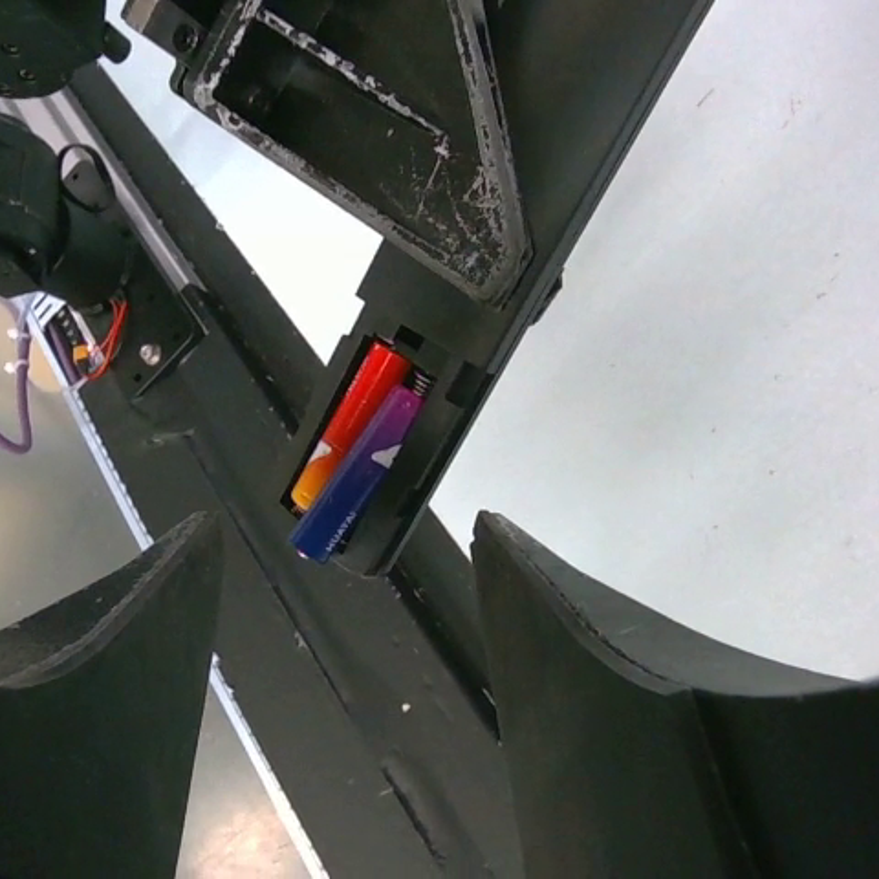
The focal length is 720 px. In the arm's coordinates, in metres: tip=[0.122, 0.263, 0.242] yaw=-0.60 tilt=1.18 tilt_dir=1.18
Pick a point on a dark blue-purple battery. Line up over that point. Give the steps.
Dark blue-purple battery: pixel (337, 508)
Spot straight below the gripper: (369, 531)
Error right in the picture ≈ -0.004 m
Error up in the picture ≈ 0.004 m
Picture right, in the arm's axes = (cos(yaw), sin(yaw)) = (cos(-0.60), sin(-0.60)) = (0.825, -0.565)
Picture up, in the arm's axes = (-sin(yaw), cos(yaw)) = (0.565, 0.825)
Move = error right × picture right + error up × picture up = -0.004 × (0.825, -0.565) + 0.004 × (0.565, 0.825) = (-0.001, 0.006) m
Goal = tip + move = (0.122, 0.263) + (-0.001, 0.006) = (0.121, 0.269) m
Length of the move = √((-0.001)² + 0.006²) = 0.006 m
Lined up already (within 0.02 m)? 0.006 < 0.02, so yes
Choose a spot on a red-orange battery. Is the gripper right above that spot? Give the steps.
Red-orange battery: pixel (383, 370)
Spot straight below the gripper: (369, 531)
Error right in the picture ≈ 0.007 m
Error up in the picture ≈ 0.034 m
Picture right, in the arm's axes = (cos(yaw), sin(yaw)) = (cos(-0.60), sin(-0.60)) = (0.825, -0.565)
Picture up, in the arm's axes = (-sin(yaw), cos(yaw)) = (0.565, 0.825)
Move = error right × picture right + error up × picture up = 0.007 × (0.825, -0.565) + 0.034 × (0.565, 0.825) = (0.025, 0.024) m
Goal = tip + move = (0.122, 0.263) + (0.025, 0.024) = (0.147, 0.287) m
Length of the move = √(0.025² + 0.024²) = 0.035 m
Lined up (within 0.02 m)? 0.035 ≥ 0.02, so no
